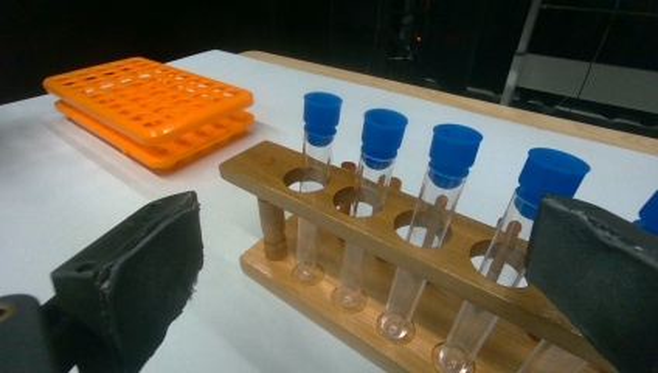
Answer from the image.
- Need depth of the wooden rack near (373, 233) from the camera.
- 5.2 in
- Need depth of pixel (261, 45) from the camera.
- 64.4 in
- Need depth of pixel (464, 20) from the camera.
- 62.8 in
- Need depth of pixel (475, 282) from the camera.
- 4.4 in
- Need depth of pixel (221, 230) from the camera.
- 10.1 in
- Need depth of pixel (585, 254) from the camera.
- 2.6 in
